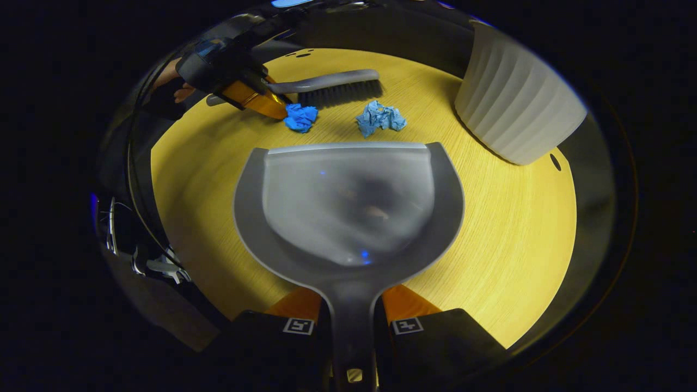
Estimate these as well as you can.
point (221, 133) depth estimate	24.9 centimetres.
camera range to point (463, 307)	13.5 centimetres.
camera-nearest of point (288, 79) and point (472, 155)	Point (472, 155).
